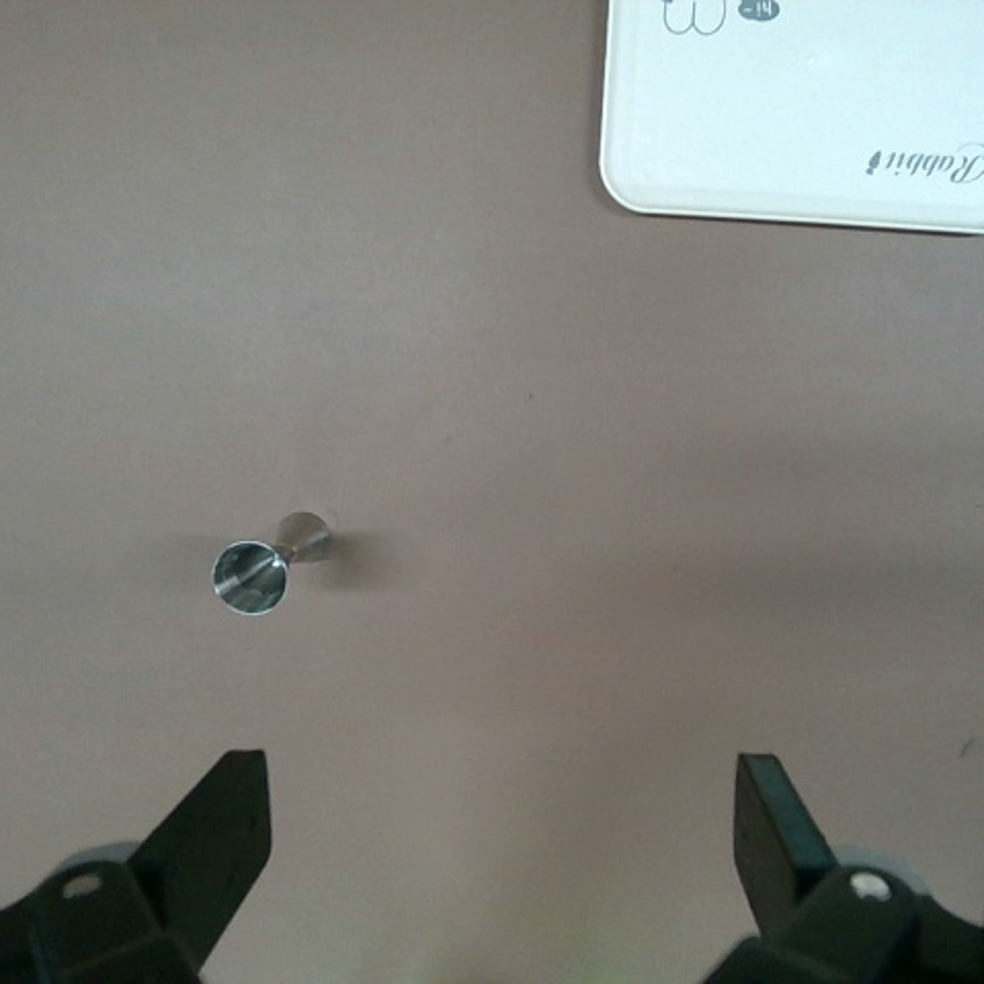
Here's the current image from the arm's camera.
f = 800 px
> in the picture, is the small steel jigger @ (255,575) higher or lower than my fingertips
Higher
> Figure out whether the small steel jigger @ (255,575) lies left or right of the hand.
Left
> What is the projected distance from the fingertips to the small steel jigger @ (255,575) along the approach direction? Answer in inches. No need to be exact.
13 inches
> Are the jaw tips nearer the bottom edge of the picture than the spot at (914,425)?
Yes
